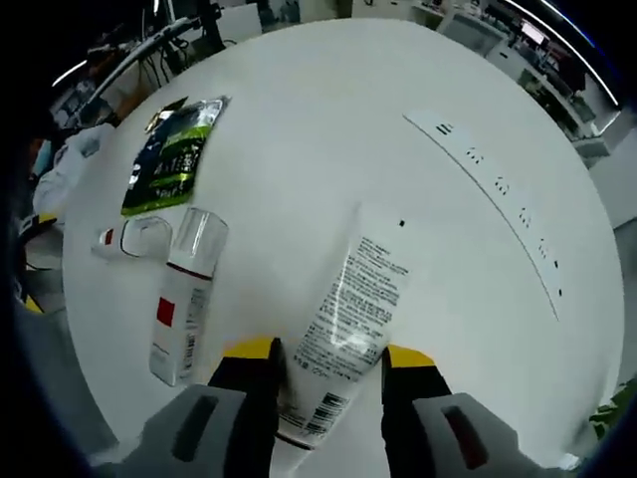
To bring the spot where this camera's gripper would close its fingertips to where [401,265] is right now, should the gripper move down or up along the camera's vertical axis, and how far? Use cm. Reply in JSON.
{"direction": "up", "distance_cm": 4.3}

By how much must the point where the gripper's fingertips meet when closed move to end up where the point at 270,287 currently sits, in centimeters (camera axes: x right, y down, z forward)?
(-5.4, -2.8, 1.3)

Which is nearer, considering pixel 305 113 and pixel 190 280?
pixel 190 280

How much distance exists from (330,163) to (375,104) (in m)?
0.12

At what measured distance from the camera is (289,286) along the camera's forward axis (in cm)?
14.1

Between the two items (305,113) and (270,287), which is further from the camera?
(305,113)

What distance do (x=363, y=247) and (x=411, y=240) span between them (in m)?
0.04

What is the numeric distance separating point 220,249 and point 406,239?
0.472 feet

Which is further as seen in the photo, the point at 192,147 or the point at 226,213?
the point at 192,147

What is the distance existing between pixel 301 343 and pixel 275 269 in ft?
0.18

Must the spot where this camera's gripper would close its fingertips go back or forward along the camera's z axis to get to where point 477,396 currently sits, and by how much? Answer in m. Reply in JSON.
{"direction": "back", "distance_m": 0.018}

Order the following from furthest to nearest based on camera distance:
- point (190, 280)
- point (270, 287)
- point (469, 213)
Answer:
1. point (469, 213)
2. point (270, 287)
3. point (190, 280)

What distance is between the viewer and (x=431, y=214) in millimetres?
161

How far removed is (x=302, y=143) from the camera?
186mm

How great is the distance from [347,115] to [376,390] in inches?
10.37

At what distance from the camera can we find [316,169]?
6.87 inches

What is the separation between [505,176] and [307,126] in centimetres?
24.4

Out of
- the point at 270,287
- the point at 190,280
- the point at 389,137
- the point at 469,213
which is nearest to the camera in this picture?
the point at 190,280

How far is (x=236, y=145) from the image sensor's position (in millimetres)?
188

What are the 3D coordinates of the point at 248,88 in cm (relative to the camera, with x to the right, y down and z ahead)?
(-12.7, -24.8, 23.5)

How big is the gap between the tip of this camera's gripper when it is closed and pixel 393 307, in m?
0.04

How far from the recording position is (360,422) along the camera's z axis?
10.9cm

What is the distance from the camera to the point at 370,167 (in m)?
0.18

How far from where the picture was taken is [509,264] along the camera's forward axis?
147 millimetres

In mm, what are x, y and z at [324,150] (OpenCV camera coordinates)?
(-5, -91, 182)

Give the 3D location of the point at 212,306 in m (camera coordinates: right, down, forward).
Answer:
(-0.088, 0.043, 0.135)

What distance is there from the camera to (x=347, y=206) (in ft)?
0.53
